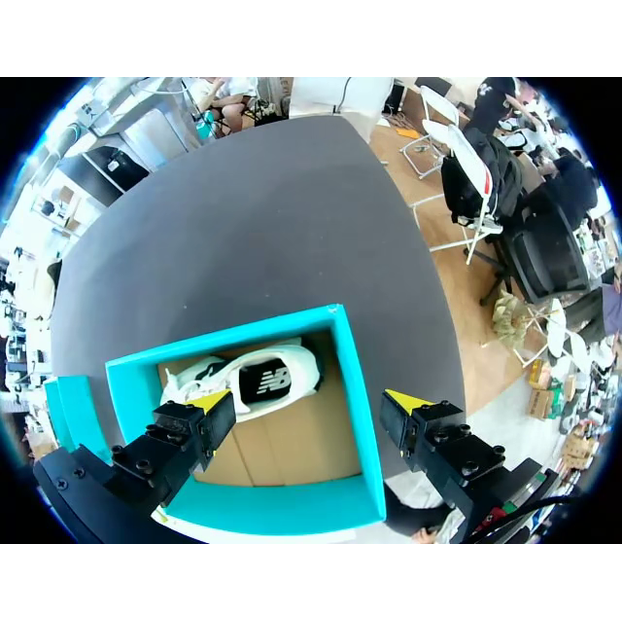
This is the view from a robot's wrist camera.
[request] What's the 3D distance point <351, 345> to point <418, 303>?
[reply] 0.218 metres.
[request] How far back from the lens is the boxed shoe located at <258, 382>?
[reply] 0.280 metres.
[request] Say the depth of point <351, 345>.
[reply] 0.193 metres.
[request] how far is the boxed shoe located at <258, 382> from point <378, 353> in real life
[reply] 0.198 metres.
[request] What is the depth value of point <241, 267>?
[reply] 0.358 metres.
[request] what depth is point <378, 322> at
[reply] 0.334 metres.
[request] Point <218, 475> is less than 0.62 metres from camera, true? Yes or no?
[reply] Yes.
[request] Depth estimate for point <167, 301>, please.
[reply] 0.356 metres.
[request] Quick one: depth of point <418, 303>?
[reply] 0.336 metres.
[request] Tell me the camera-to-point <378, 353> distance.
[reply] 0.327 metres.
